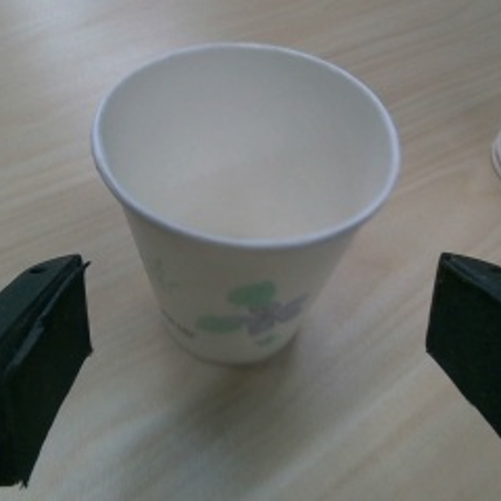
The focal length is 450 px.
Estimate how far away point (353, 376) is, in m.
0.154
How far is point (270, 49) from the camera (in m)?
0.126
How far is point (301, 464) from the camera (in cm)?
13.7
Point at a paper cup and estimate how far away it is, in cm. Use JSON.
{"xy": [247, 151], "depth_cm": 14.8}
